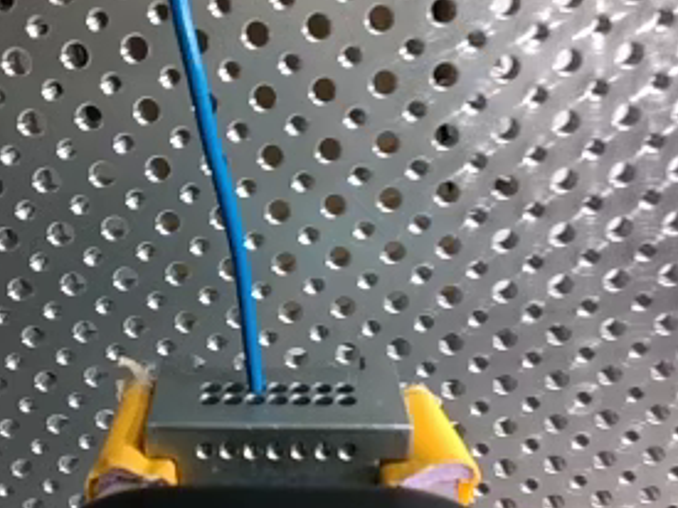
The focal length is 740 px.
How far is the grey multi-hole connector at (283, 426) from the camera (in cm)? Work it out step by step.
Physical size ≈ 4.3 cm
Edge pixels: (149, 426), (408, 426)
Size in pixels = 408 − 149 = 259 px
Depth = focal length × physical size ÷ size in pixels = 740 × 4.3 ÷ 259 = 12.3 cm
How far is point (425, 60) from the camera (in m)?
0.24
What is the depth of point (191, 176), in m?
0.26
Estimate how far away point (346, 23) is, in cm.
24.1
